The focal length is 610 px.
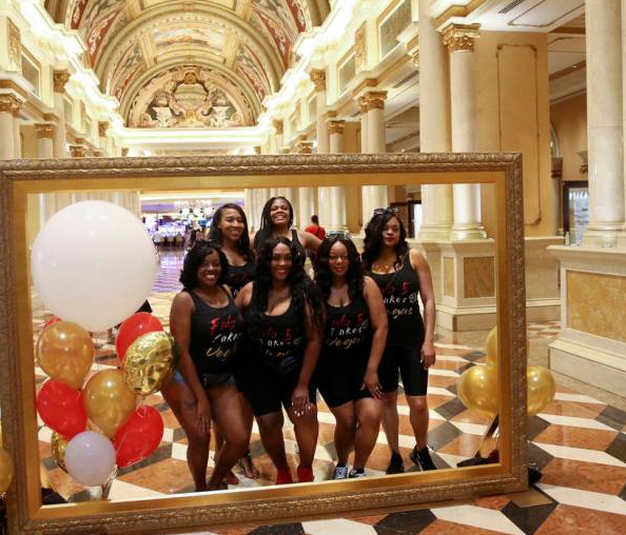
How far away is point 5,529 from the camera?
2.94m

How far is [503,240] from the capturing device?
322 cm

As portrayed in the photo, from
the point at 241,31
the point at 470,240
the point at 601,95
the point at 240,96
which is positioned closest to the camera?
the point at 601,95

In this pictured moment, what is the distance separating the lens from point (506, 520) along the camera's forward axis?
3047 millimetres

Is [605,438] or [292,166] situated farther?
[605,438]

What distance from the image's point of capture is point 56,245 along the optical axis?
8.93 ft

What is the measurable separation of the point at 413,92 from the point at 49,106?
8316 millimetres

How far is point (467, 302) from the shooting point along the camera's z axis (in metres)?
6.95

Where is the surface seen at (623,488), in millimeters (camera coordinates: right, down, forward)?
(1636, 1162, 3351)

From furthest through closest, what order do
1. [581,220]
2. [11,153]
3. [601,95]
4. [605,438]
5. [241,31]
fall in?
[241,31], [581,220], [11,153], [601,95], [605,438]

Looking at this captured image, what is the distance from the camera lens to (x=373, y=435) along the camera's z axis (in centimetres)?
330

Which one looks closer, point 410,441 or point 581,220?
point 410,441

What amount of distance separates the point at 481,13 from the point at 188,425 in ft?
21.6

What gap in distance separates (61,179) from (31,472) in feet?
4.48

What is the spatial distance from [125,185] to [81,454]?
1.25 m

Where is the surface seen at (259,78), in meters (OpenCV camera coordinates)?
(-2.43, -8.64, 27.48)

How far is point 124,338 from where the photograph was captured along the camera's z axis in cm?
323

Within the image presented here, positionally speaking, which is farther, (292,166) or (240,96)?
(240,96)

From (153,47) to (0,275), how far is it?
27.1 metres

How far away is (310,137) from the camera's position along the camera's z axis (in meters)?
19.0

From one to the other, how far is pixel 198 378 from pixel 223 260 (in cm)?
59

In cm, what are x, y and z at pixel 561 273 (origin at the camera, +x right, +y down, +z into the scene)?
(236, 5, 592)

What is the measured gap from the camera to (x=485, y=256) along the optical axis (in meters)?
7.86
